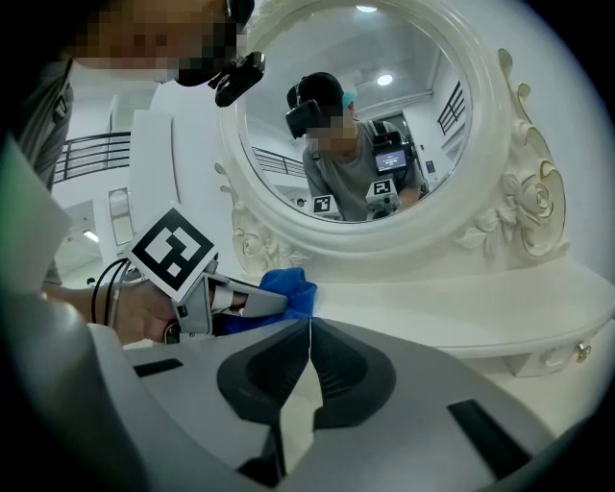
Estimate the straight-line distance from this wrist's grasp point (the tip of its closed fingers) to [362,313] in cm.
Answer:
9.8

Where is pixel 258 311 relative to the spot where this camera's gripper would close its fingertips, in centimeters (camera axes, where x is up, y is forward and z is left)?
(-2.4, 5.4, 5.6)

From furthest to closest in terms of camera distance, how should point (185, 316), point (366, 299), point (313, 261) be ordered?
point (313, 261) → point (366, 299) → point (185, 316)

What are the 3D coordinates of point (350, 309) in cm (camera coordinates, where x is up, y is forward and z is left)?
(-8.3, 18.1, -5.3)

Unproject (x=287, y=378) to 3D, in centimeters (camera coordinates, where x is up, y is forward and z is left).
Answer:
(-8.5, 7.6, 1.5)

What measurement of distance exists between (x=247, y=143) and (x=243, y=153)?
3.5 centimetres

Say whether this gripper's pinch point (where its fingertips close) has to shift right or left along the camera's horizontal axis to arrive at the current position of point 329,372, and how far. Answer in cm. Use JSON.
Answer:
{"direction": "right", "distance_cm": 1.9}

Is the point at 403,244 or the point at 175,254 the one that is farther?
the point at 403,244

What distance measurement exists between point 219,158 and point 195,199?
35.4cm

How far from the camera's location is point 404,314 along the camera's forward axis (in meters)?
0.140

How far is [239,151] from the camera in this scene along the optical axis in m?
0.275

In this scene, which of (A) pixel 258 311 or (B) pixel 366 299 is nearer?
(A) pixel 258 311

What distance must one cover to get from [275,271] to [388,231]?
172 millimetres

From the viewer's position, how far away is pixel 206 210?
1.586 ft

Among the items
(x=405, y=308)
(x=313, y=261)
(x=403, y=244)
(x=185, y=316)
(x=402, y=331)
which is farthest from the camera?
(x=313, y=261)

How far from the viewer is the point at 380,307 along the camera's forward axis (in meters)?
0.167

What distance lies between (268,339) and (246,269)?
1.078 feet

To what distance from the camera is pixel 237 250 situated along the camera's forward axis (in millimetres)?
362

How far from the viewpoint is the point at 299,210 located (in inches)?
10.05

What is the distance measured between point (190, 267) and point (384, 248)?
21.4 centimetres

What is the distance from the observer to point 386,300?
178 millimetres

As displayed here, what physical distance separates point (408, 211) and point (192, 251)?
236 millimetres

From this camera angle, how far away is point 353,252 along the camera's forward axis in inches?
8.11

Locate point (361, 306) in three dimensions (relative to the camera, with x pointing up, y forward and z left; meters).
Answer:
(-0.079, 0.182, -0.069)

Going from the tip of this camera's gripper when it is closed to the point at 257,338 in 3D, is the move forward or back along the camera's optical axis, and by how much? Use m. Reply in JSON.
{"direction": "back", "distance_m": 0.036}

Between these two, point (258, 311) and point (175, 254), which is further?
point (258, 311)

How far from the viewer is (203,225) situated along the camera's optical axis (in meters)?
0.530
